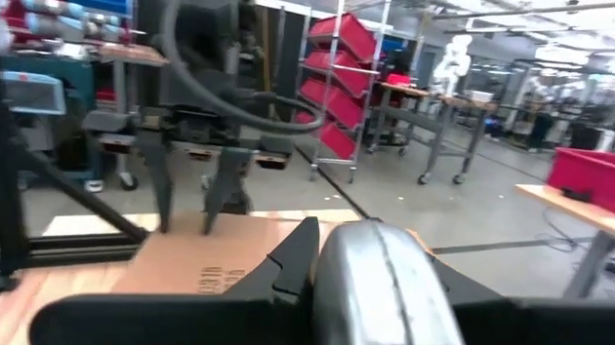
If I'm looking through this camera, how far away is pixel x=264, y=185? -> Around 2.90 m.
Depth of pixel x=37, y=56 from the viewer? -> Around 1.86 m.
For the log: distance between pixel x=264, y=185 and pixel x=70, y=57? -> Around 1.65 m.
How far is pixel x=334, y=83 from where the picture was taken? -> Around 3.13 m.
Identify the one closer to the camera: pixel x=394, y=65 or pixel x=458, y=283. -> Pixel x=458, y=283.
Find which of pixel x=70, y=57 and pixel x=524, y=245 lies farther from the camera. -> Pixel x=524, y=245.
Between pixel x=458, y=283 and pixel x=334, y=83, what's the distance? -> Around 3.21 m.
